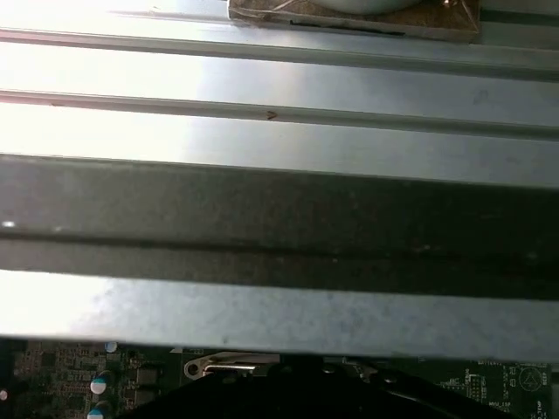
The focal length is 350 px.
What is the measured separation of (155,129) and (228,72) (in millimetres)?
58

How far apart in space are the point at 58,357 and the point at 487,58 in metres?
0.308

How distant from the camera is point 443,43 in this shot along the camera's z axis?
0.223 metres

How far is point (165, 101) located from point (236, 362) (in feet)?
0.522

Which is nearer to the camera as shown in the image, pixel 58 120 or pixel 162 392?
pixel 162 392

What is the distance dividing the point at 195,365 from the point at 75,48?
20.5cm

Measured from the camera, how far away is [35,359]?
17.5 cm

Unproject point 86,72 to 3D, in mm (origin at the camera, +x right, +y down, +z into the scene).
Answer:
(-120, -89, 215)

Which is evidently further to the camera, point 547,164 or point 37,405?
point 547,164

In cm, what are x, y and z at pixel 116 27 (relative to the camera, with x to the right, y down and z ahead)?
(-10.3, -11.9, 21.9)

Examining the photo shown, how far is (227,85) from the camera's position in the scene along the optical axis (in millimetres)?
218

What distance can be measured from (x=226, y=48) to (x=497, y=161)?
185 millimetres

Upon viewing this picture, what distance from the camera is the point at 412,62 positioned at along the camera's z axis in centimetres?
22.2

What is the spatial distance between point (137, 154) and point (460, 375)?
22.1 centimetres

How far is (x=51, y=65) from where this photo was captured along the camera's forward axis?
0.705ft

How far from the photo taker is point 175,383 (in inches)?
6.94

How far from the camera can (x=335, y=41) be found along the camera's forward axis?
8.74 inches

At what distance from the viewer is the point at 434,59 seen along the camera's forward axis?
0.728ft

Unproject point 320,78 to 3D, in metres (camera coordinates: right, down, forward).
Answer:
(0.028, -0.085, 0.219)

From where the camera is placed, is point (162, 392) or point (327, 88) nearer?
point (162, 392)

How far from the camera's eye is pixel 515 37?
0.737ft
